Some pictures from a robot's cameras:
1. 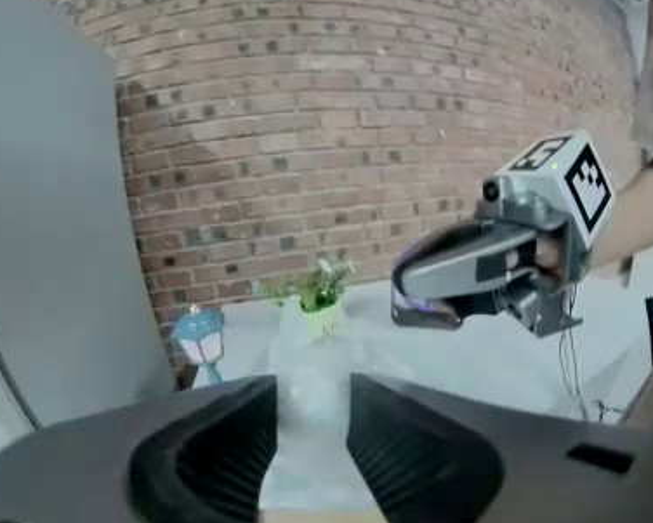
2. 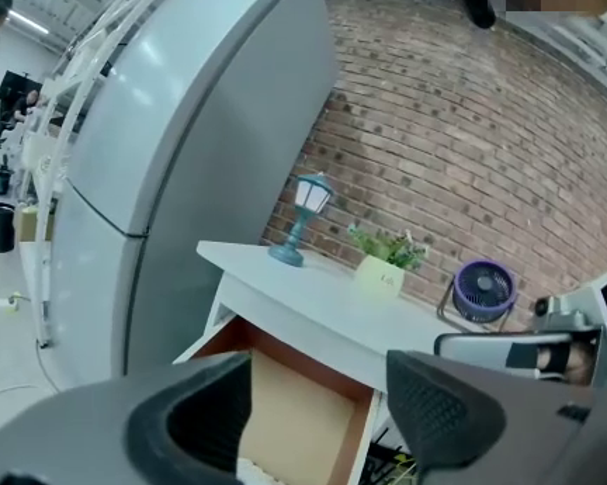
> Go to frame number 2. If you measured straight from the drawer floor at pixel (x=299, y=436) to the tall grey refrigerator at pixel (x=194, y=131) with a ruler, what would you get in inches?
23.3 inches.
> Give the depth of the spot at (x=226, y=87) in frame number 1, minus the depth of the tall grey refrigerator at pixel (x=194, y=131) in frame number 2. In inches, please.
9.1 inches.
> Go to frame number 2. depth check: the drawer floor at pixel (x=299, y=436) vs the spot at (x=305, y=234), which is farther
The spot at (x=305, y=234).
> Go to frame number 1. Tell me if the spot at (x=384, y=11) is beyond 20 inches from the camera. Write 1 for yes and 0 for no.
1
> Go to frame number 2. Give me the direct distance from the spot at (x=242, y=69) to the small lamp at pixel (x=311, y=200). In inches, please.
13.2 inches.
